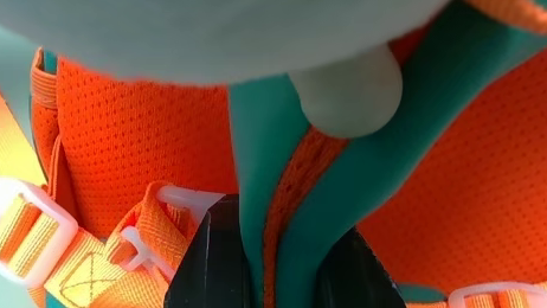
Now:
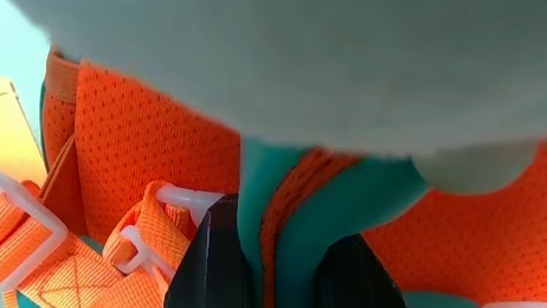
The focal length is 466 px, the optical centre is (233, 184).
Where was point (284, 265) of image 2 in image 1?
on the gripper
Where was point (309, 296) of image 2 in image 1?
on the gripper
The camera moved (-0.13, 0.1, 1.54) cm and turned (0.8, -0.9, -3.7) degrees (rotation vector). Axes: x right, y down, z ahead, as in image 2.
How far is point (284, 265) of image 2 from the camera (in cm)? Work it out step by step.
Match in image 1: it moves with the camera, so can't triangulate
Depth by eye ≈ 9.2 cm
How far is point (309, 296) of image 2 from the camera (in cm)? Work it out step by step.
Match in image 1: it moves with the camera, so can't triangulate
Depth by eye ≈ 9.6 cm
